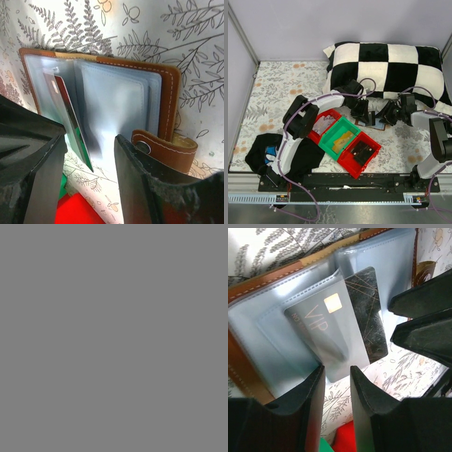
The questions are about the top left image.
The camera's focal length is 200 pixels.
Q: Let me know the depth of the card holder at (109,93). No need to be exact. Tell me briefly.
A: Approximately 142 millimeters.
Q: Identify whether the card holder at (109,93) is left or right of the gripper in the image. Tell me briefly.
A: Right, I think.
